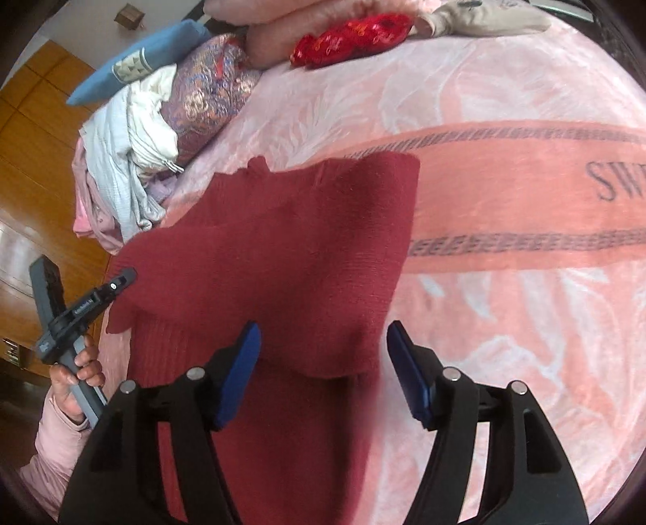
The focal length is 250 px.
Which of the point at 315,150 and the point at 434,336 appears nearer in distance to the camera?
the point at 434,336

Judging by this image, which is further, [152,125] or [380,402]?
[152,125]

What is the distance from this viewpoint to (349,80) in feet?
1.026

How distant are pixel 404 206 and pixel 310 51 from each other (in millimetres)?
504

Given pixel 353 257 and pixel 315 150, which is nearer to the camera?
pixel 353 257

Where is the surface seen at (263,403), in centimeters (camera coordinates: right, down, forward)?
(-5.0, 11.3, 17.6)

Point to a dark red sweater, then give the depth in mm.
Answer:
[282,258], 200 mm

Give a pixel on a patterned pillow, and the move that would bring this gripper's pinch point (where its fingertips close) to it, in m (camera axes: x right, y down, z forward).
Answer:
(206,84), offset (-0.238, -0.398, 0.226)

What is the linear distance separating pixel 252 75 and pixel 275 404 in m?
0.807

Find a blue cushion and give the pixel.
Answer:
(141, 60)

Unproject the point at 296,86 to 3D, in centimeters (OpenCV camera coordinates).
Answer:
(-5.6, -36.0, 40.4)

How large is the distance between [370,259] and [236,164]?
335mm

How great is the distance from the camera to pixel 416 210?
179 mm

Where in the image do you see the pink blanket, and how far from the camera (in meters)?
(504,323), 0.120 meters

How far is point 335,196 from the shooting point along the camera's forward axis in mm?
193

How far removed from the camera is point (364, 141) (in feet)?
0.785

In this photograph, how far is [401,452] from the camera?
12.1 centimetres

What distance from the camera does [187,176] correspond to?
512mm

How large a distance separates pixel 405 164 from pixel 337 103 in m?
0.204

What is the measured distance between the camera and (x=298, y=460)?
14.3 centimetres

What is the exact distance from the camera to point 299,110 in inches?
13.71

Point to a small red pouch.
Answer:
(347, 32)
